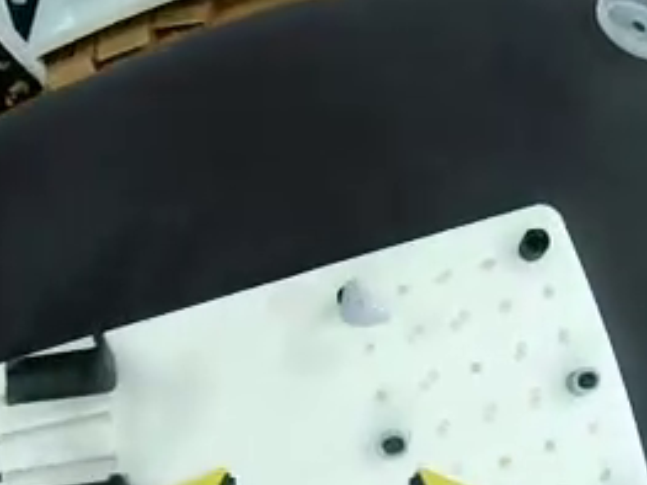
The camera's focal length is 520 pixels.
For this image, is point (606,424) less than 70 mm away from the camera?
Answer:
nope
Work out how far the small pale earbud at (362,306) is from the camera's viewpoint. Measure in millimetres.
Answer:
approx. 181 mm
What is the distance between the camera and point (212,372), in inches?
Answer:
approx. 8.4 in
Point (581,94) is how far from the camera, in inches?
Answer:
approx. 9.8 in
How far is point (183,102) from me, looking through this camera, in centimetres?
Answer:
approx. 28.6 cm
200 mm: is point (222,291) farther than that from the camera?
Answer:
yep
